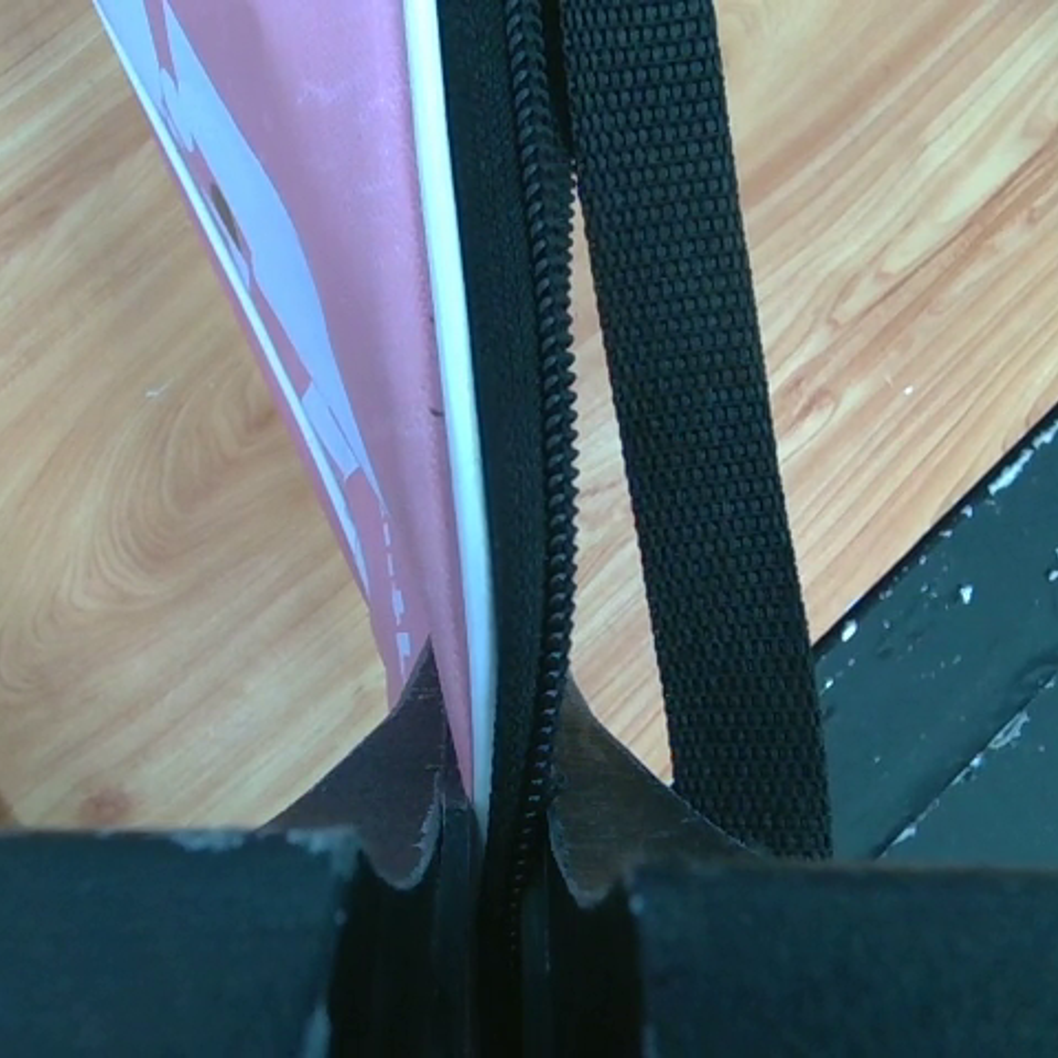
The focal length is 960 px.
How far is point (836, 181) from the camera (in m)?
0.32
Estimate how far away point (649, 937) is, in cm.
3.4
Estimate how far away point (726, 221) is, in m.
0.10
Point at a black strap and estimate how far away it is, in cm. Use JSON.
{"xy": [649, 120], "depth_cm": 10.0}
